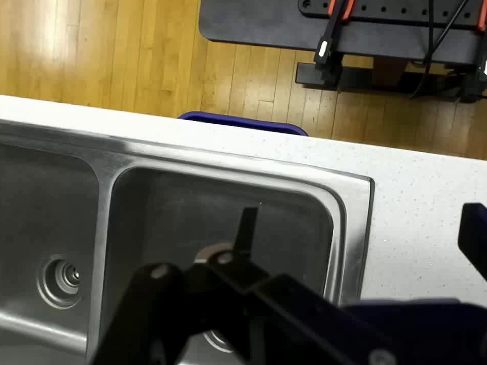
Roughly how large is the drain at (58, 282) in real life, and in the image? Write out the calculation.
Actual size ≈ 11.1 cm
Edges: (58, 255), (58, 308)
Size in the image = 308 − 255 = 53 px
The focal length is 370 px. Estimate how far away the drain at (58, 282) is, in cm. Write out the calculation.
Distance = focal length × actual size ÷ size in the image = 370 × 11.1 ÷ 53 = 77.5 cm
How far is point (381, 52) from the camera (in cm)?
48.9
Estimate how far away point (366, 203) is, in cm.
50.3
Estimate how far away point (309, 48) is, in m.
0.505
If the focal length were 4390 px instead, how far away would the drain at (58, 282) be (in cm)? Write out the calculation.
Distance = focal length × actual size ÷ size in the image = 4390 × 11.1 ÷ 53 = 919.4 cm
